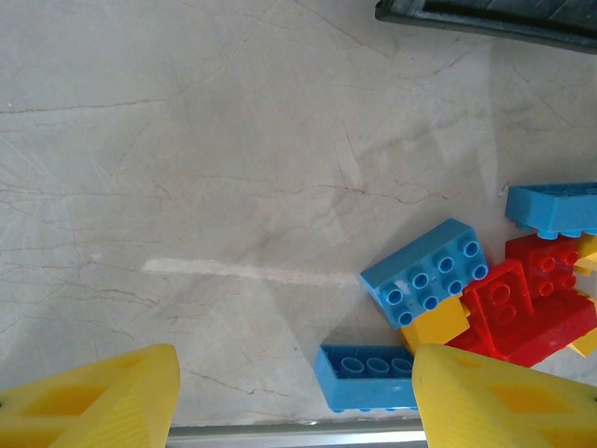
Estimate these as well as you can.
Question: Once the photo is flipped top to bottom, which side of the frame holds the yellow brick @ x=438, y=326, left or right?
Answer: Right

Question: Scanning the photo from its right edge to its left, does the centre come before or after the blue lego @ x=430, y=271?
Answer: After

